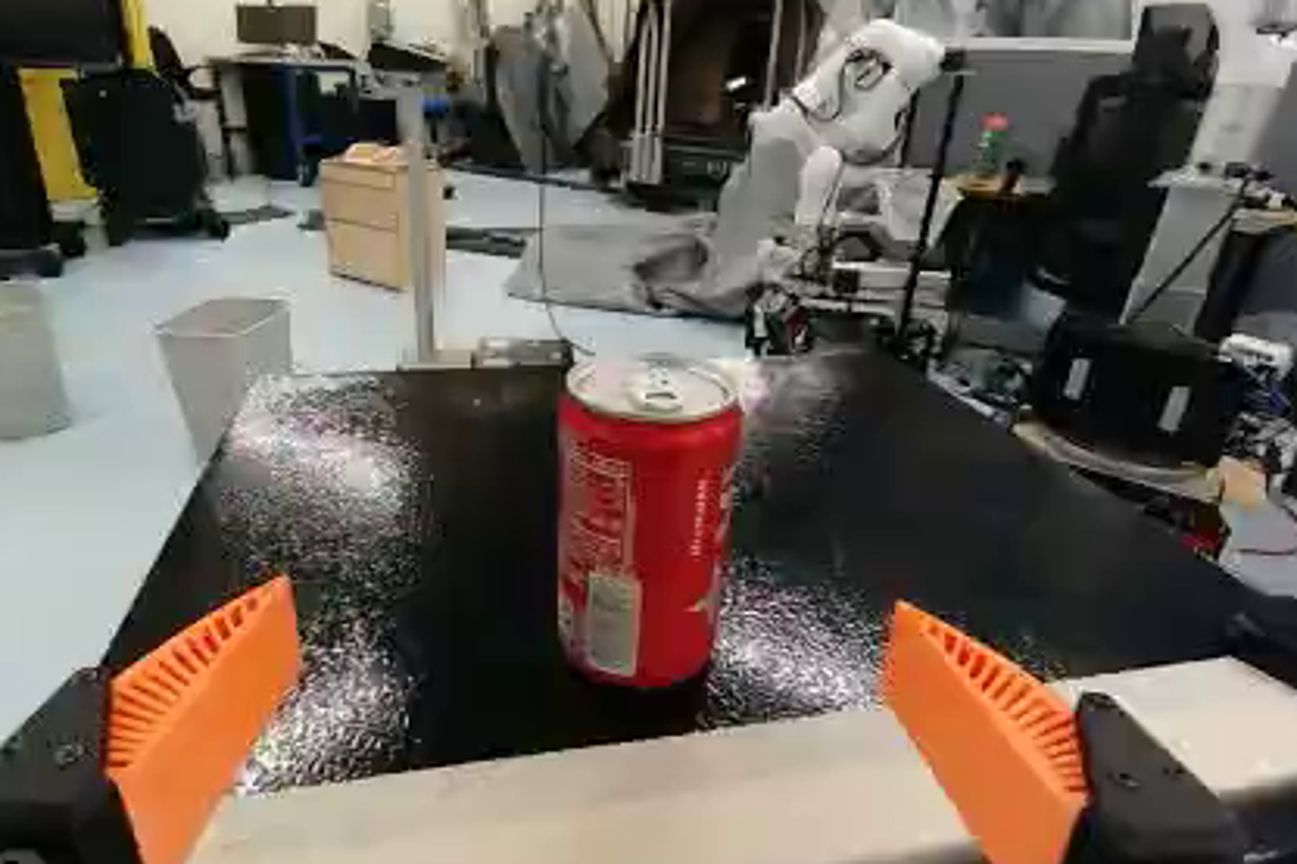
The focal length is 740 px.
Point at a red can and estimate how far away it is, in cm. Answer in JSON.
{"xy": [650, 534], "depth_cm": 22.8}
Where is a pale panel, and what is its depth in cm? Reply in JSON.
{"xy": [609, 619], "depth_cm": 24.7}
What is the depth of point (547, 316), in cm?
325.5
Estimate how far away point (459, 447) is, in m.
0.42
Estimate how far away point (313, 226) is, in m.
4.89
